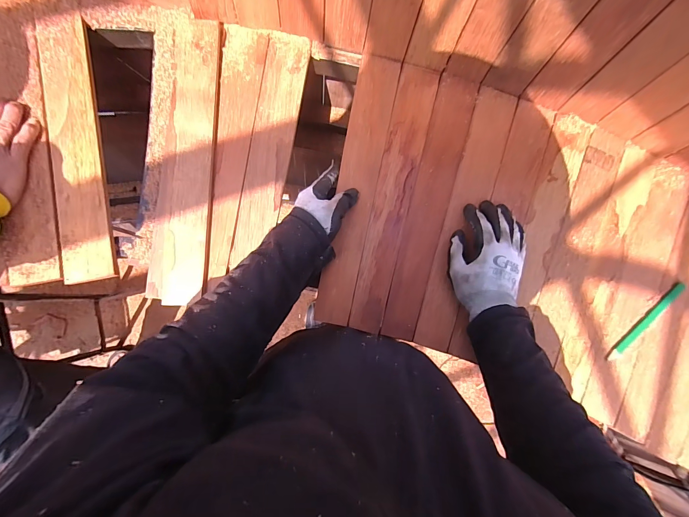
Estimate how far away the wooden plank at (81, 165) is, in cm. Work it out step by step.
Edge pixels: (61, 15), (90, 281)
True span across the line of sight ≈ 38.5 cm
Apparent span = √((90 − 61)² + (281 − 15)²) = 268 px
Focal length ≈ 330 px
Distance from the camera = focal length × true span / apparent span = 330 × 38.5 / 268 = 47.4 cm
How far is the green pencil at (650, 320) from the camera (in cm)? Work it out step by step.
Edge pixels: (683, 282), (608, 360)
True span across the line of sight ≈ 16.1 cm
Apparent span = √((683 − 608)² + (360 − 282)²) = 108 px
Distance from the camera = focal length × true span / apparent span = 330 × 16.1 / 108 = 49.2 cm
